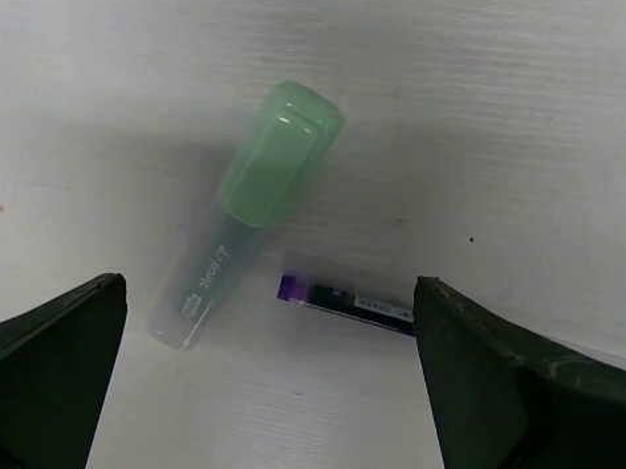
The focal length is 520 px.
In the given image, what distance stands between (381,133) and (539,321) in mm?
94

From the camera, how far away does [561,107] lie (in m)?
0.157

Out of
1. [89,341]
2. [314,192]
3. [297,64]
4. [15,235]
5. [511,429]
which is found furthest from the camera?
[15,235]

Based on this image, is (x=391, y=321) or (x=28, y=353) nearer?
(x=28, y=353)

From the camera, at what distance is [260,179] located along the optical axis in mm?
161

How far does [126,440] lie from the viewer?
0.266 m

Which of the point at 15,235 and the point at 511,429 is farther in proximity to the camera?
the point at 15,235

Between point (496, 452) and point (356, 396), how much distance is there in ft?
0.459

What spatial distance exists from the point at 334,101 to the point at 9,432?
0.402 ft

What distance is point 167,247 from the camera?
7.84 inches

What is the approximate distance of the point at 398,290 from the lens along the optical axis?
0.197m

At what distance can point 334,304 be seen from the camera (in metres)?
0.197

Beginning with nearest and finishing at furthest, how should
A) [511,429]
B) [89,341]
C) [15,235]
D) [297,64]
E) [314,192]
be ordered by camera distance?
[511,429] < [89,341] < [297,64] < [314,192] < [15,235]

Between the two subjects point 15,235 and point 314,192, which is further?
point 15,235

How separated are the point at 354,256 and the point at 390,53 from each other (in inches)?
2.85

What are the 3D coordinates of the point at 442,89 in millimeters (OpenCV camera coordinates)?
(39, -44, 158)

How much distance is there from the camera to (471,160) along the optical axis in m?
0.168

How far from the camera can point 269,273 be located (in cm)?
20.0

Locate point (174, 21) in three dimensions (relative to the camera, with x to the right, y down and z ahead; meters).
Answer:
(-0.042, -0.065, 0.156)

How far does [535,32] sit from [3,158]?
184 millimetres

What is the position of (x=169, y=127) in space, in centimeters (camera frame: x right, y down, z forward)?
(-4.9, -3.6, 17.4)

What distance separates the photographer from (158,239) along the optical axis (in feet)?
0.649
